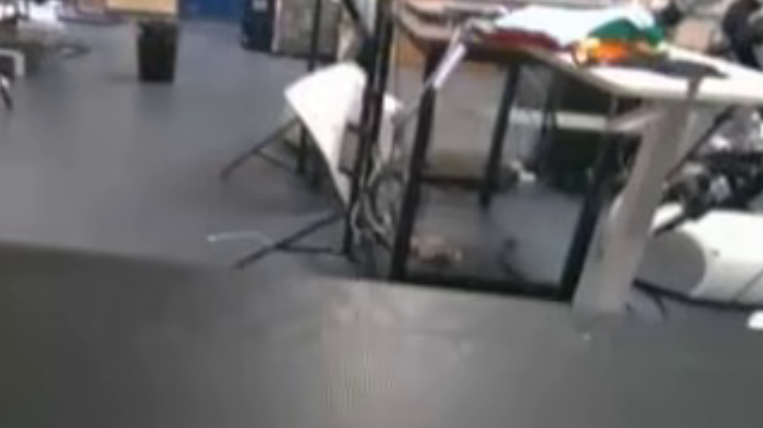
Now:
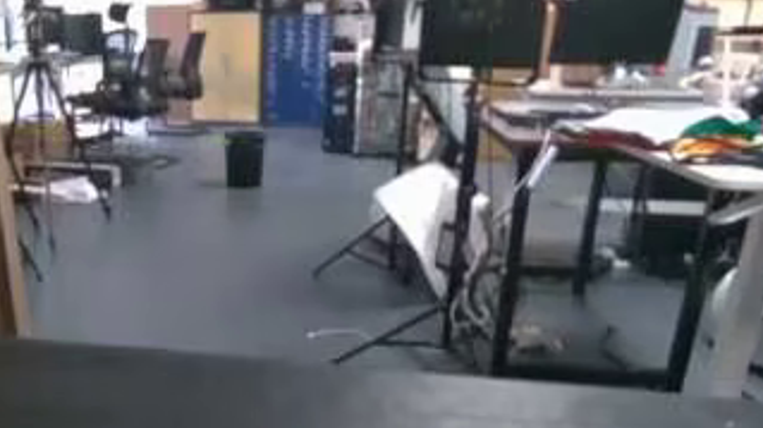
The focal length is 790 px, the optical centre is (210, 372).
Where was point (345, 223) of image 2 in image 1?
[256, 124]
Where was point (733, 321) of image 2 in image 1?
[622, 234]
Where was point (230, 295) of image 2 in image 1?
[132, 195]
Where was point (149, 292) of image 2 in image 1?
[46, 189]
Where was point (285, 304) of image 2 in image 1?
[188, 206]
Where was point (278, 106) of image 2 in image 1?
out of view
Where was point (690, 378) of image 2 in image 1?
[580, 292]
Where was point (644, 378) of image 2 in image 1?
[538, 291]
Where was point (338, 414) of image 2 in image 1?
[149, 315]
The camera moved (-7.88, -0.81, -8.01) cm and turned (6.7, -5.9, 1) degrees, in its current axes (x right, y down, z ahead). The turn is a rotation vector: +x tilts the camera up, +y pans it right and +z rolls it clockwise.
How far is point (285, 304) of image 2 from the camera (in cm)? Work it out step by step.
In image 1: (188, 206)
Lens distortion: small
With the camera's turn undone = (188, 206) rotated by (-6.7, 5.9, -1) degrees = (267, 300)
Shift in x = 267 − 285 = -18 px
Pixels from centre = 267 − 210 = 57 px
Depth = (focal length × move right − pixels from centre × move ahead) / shift = (790 × (-7.88) − 57 × (-8.01)) / (-18) = (-6225.2 − (-456.57)) / (-18) = -5768.63 / (-18) = 320.5 cm
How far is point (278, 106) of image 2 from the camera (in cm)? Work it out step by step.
In image 1: out of view, so can't triangulate
Estimated depth ≈ 741.5 cm
